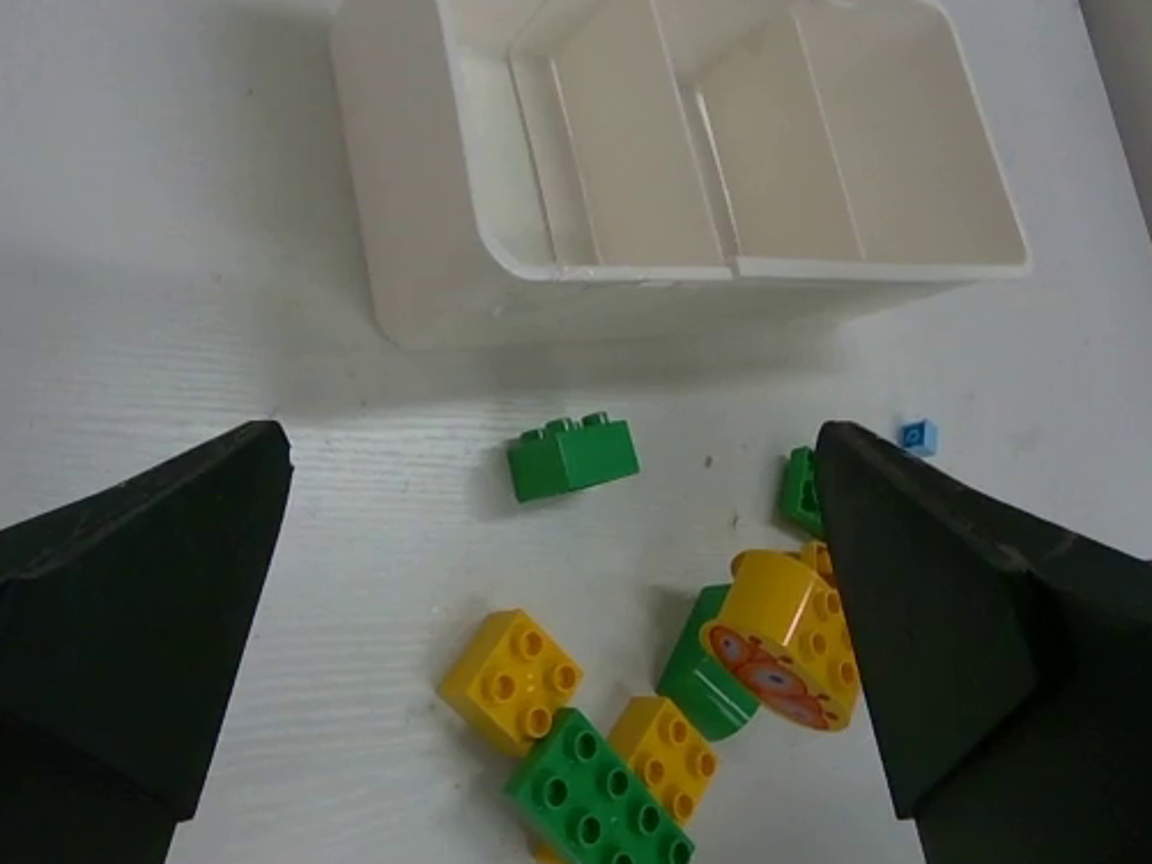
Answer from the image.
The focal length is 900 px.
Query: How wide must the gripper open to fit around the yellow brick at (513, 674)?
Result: 0.033 m
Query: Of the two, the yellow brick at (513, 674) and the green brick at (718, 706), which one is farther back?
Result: the green brick
